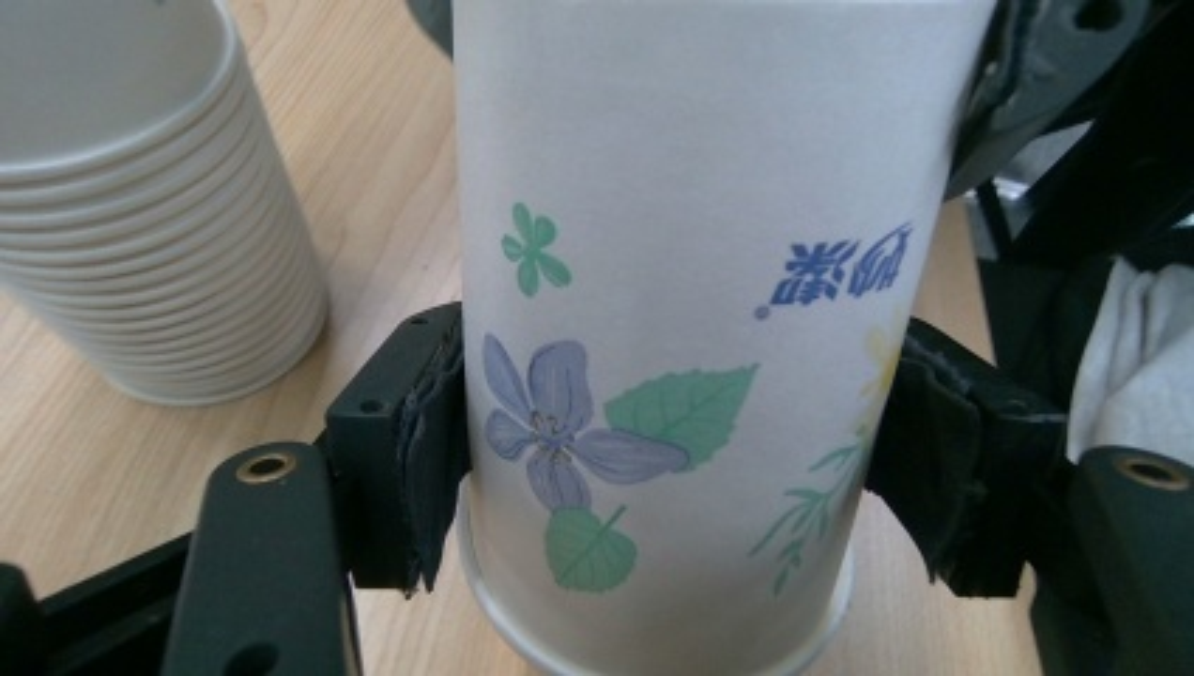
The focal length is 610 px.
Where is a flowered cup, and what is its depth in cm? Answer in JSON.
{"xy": [708, 147], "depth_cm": 5.4}
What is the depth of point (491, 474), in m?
0.084
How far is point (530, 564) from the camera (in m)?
0.084
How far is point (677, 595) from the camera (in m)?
0.078
